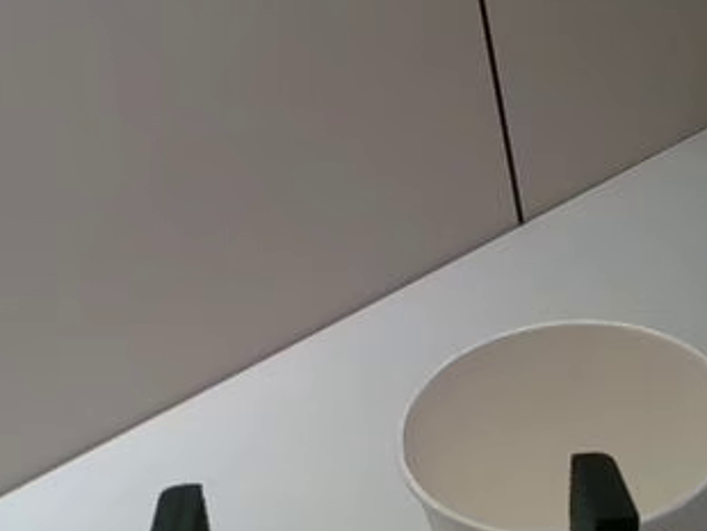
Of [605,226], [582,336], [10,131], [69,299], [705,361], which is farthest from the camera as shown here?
[605,226]

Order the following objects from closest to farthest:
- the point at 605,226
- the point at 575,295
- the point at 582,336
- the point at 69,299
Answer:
the point at 582,336 → the point at 69,299 → the point at 575,295 → the point at 605,226

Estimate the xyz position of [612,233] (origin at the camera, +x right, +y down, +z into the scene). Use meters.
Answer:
(0.164, -0.021, 0.568)

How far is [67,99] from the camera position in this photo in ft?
1.426

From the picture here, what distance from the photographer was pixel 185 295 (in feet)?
1.636

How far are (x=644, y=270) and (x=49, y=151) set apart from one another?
335 mm

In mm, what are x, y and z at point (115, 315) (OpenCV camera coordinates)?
(-126, 26, 481)

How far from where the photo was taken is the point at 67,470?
482 mm

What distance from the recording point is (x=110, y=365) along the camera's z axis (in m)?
0.488

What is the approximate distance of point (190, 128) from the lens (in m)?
0.471

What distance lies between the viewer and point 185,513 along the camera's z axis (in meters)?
0.170

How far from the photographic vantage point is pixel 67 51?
42.8 cm

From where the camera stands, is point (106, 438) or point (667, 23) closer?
point (106, 438)

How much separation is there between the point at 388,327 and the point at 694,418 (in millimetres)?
293

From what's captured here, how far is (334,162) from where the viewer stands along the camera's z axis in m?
0.521

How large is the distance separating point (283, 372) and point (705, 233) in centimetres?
26.7

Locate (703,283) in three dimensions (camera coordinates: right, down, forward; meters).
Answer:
(0.194, 0.010, 0.499)

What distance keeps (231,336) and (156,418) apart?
0.201 ft

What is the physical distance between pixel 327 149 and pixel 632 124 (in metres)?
0.245

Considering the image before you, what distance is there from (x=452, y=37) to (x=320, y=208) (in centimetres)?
13.1

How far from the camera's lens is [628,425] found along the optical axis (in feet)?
0.892

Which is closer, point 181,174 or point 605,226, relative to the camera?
point 181,174
